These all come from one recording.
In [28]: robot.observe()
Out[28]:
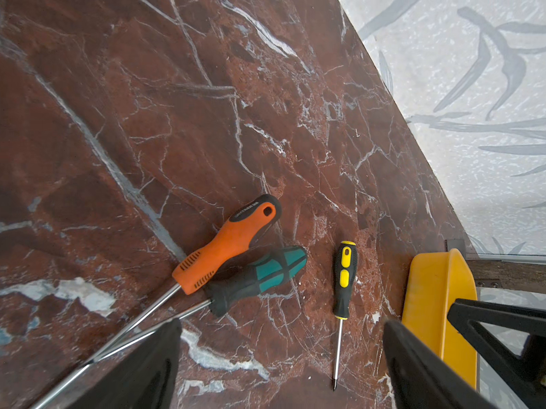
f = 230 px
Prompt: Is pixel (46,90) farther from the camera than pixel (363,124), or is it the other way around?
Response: pixel (363,124)

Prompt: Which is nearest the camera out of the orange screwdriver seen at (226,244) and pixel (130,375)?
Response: pixel (130,375)

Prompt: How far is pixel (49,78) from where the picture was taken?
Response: 14.2 centimetres

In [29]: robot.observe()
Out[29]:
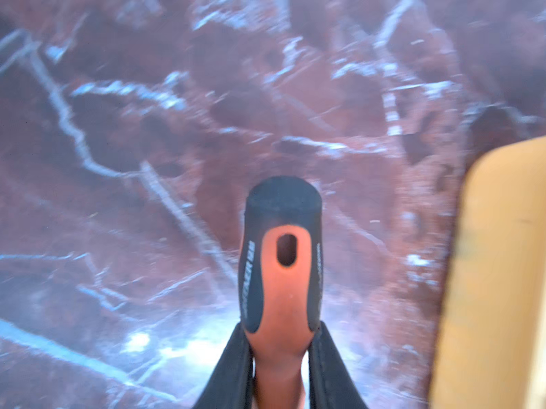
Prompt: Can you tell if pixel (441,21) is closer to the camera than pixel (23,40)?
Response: no

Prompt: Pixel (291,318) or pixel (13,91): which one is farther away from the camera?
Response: pixel (13,91)

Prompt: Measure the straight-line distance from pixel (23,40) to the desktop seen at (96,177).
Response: 7.1 centimetres

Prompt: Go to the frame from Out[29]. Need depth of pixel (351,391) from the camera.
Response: 6.0 centimetres

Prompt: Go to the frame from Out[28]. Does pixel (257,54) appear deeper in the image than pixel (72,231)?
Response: yes

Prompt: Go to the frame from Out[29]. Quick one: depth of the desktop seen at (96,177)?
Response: 12.7 centimetres

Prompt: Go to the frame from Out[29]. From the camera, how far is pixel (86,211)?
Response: 12.7 centimetres

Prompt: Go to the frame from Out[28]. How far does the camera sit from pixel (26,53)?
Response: 13.8 centimetres

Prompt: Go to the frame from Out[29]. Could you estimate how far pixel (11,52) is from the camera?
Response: 11.8 centimetres

